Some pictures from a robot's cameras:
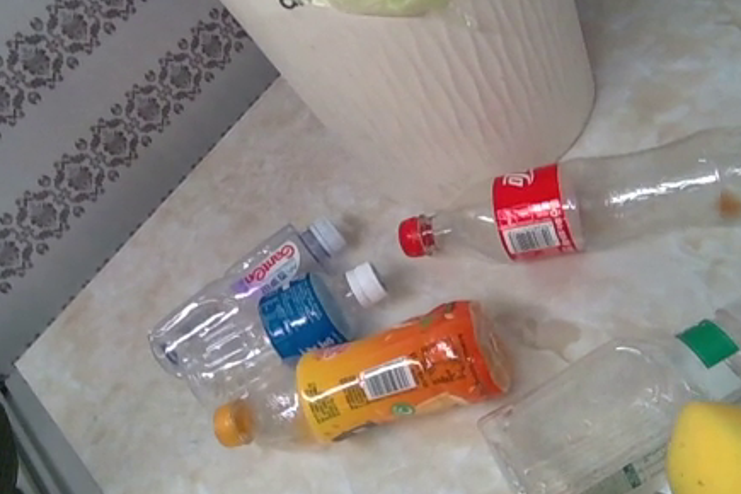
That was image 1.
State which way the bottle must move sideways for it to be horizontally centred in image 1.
left
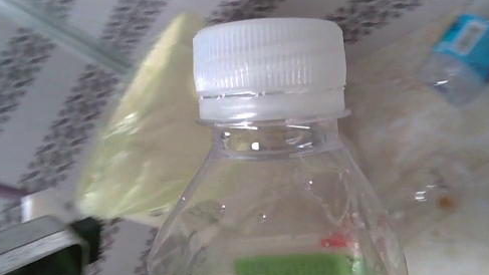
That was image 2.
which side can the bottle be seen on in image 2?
right
